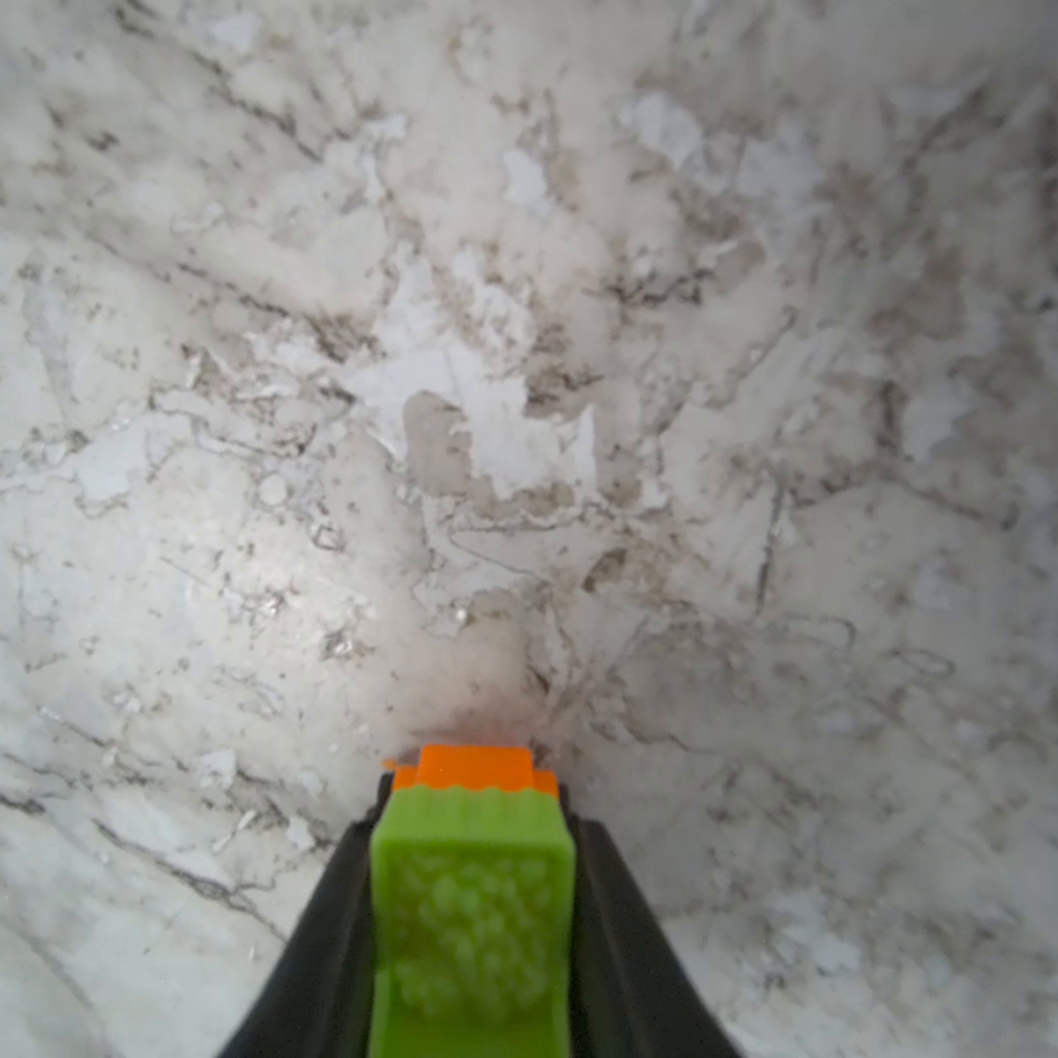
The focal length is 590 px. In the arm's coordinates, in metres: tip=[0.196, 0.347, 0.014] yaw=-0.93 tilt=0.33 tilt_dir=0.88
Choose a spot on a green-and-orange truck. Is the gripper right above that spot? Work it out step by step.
Green-and-orange truck: at (471, 879)
Where the gripper would land: (463, 863)
Offset right in the image ≈ 0.002 m
Offset up in the image ≈ 0.010 m, ignoring height (the point only appears below the landing spot because of the viewpoint)
Image right, in the arm's axes = (cos(yaw), sin(yaw)) = (cos(-0.93), sin(-0.93)) = (0.598, -0.802)
Image up, in the arm's axes = (-sin(yaw), cos(yaw)) = (0.802, 0.598)
Move = offset right × image right + offset up × image up = 0.002 × (0.598, -0.802) + 0.010 × (0.802, 0.598) = (0.009, 0.004) m
Goal = tip + move = (0.196, 0.347) + (0.009, 0.004) = (0.205, 0.351) m
Distance to move = √(0.009² + 0.004²) = 0.010 m
Lined up (within 0.02 m)? 0.010 < 0.02, so yes
